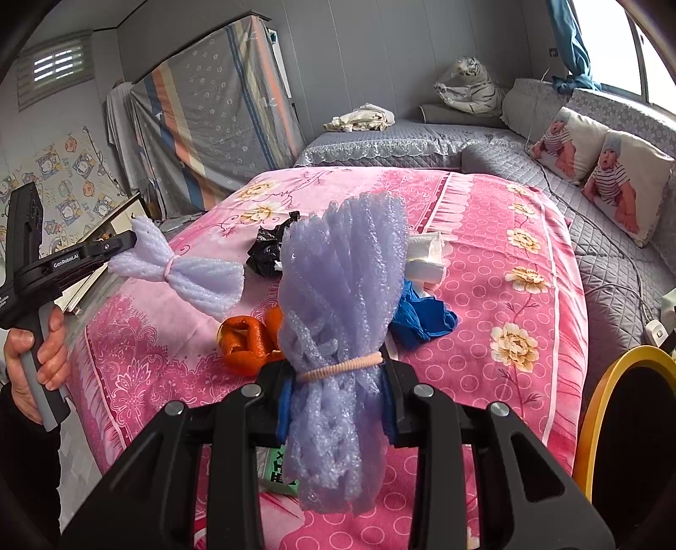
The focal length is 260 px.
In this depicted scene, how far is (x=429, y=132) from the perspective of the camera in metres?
1.43

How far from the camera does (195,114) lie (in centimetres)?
166.7

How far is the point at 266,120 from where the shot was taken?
1684mm

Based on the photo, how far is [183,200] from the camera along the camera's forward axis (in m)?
2.26

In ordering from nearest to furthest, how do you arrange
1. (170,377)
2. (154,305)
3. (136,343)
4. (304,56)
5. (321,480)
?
(321,480)
(170,377)
(136,343)
(154,305)
(304,56)

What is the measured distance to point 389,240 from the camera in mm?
89

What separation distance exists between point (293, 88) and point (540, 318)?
2524 mm

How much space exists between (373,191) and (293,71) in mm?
2208

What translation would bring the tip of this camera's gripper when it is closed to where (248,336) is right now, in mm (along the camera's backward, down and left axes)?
(-88, 18, 80)

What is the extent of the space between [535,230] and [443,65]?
7.300 feet

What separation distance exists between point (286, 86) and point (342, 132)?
0.85m

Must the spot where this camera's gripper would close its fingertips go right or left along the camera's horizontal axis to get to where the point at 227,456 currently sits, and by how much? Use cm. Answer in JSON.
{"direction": "left", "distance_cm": 2.8}

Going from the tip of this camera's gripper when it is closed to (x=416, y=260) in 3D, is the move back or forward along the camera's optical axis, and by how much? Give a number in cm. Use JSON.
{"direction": "forward", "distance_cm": 10.5}

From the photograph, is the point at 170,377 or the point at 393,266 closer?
the point at 393,266

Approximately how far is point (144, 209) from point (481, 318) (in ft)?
11.01

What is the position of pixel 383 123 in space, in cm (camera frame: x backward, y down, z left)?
(-161.4, -108.0, -33.0)

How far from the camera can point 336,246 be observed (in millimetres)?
92

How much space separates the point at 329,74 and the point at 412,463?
2.52 metres

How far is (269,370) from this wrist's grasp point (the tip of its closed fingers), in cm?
4.8

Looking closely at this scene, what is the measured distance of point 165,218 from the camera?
2429 mm

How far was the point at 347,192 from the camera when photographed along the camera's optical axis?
1.537ft

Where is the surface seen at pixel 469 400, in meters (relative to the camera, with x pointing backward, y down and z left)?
(-0.159, 0.093, -0.097)

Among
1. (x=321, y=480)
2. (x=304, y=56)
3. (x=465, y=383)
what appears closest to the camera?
(x=321, y=480)

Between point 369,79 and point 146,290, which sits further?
point 369,79

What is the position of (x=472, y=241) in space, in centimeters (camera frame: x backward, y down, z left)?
(-29.1, -4.1, -16.8)

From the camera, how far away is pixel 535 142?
1134 millimetres

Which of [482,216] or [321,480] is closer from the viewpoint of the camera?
[321,480]
